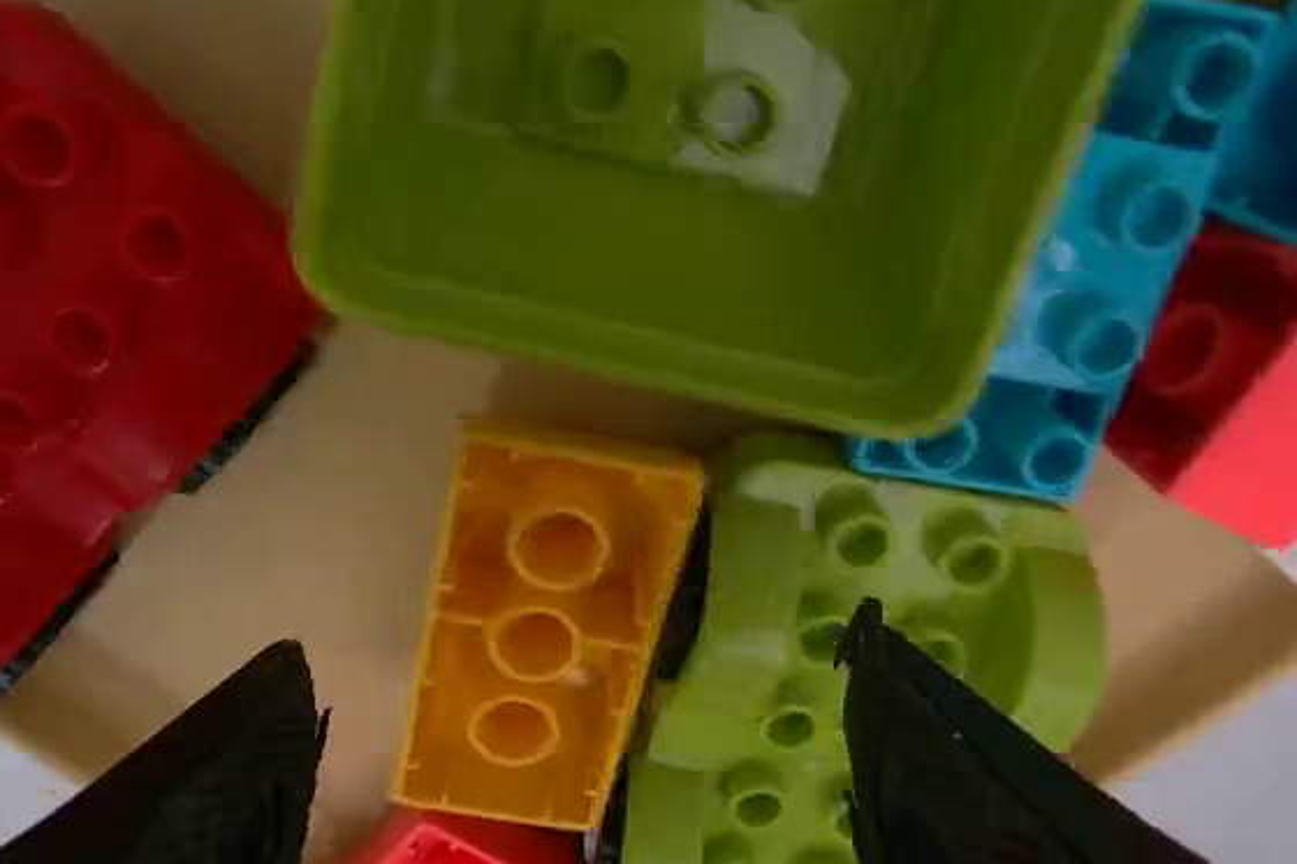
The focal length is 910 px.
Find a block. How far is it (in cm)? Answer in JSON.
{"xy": [563, 529], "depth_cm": 12.4}
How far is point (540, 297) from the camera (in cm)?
8.8
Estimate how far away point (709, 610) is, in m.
0.121
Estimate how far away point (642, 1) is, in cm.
10.1
